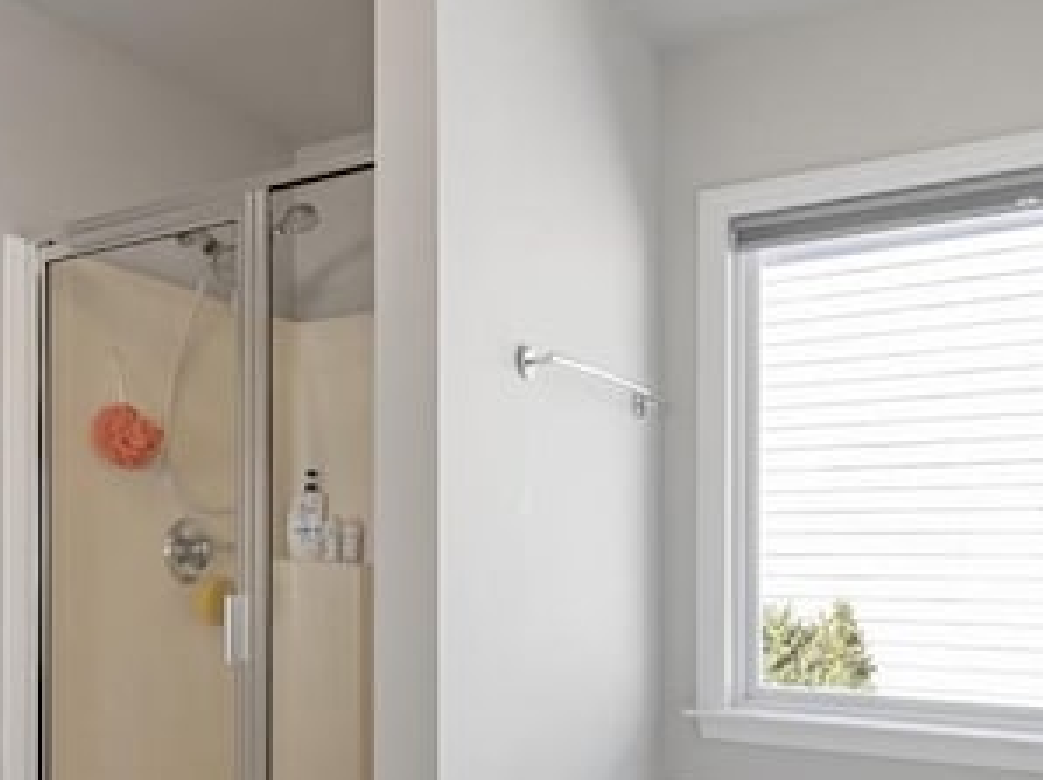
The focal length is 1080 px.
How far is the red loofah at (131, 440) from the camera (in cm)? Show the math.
Opposite edges: (89, 435), (165, 435)
Real size ≈ 17.4 cm
Size in the image = 165 − 89 = 76 px
Depth = focal length × real size / size in the image = 1080 × 17.4 / 76 = 247.3 cm
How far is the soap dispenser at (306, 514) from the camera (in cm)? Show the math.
Opposite edges: (311, 466), (308, 561)
Real size ≈ 19.2 cm
Size in the image = √((311 − 308)² + (561 − 466)²) = 95 px
Depth = focal length × real size / size in the image = 1080 × 19.2 / 95 = 218.3 cm
